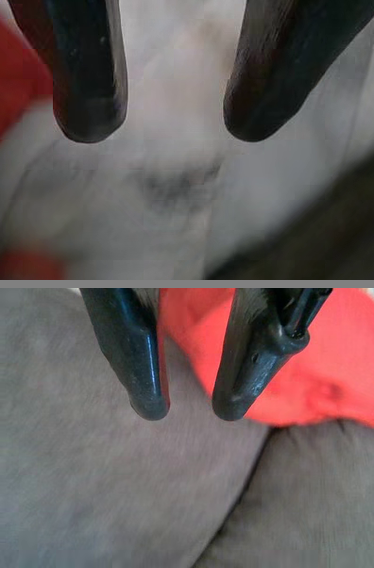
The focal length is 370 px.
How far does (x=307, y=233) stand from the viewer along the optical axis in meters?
0.808

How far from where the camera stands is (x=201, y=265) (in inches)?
35.04

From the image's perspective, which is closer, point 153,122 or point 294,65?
point 294,65

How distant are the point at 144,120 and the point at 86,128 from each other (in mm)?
651

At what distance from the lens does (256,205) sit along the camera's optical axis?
0.867 meters

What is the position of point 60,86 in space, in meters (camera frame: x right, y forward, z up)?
(-0.024, 0.069, 0.010)

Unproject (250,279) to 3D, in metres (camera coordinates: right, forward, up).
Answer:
(0.129, 0.801, -0.290)

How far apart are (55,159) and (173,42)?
13.05 inches

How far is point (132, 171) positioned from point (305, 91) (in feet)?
2.343

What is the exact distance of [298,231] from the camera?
82.1 cm

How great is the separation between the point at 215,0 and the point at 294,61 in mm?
660

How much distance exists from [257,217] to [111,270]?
355 millimetres

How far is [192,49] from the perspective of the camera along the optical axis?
70.2 cm

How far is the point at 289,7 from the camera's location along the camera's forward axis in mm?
62

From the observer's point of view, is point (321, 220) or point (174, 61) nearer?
point (174, 61)

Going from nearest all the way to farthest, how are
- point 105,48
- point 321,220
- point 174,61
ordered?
point 105,48 → point 174,61 → point 321,220

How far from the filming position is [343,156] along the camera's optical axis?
0.880 metres

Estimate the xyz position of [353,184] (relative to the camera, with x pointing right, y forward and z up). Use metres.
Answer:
(0.345, 0.822, -0.092)

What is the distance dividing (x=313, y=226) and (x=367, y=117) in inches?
10.71

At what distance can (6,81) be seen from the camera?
0.519 m

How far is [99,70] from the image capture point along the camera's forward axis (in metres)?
0.066

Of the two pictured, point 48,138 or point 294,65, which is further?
point 48,138

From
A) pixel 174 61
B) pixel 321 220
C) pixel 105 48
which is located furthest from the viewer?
pixel 321 220
